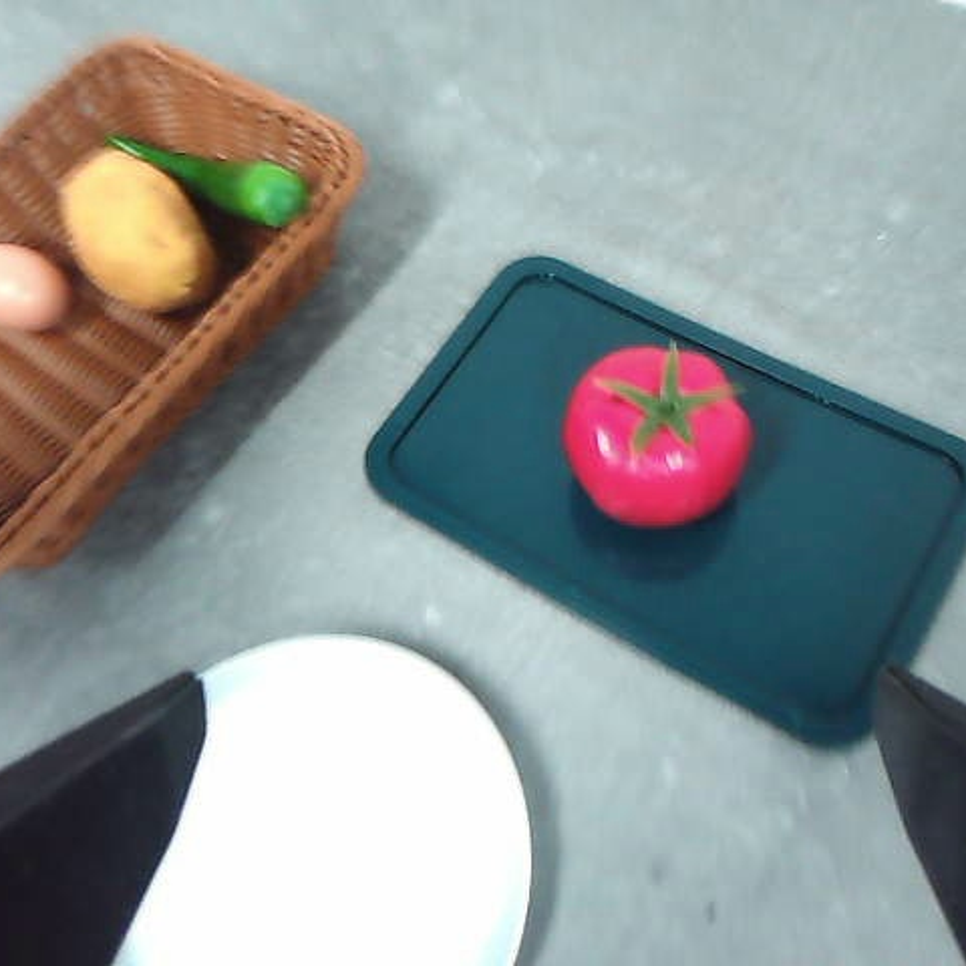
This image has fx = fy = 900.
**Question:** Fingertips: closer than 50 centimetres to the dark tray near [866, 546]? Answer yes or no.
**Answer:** yes

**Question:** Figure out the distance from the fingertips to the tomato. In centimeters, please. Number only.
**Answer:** 25.5

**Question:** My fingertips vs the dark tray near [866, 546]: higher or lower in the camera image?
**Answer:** lower

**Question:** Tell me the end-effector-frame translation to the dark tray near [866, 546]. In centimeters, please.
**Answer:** right by 14.7 / down by 10.3 / forward by 26.6

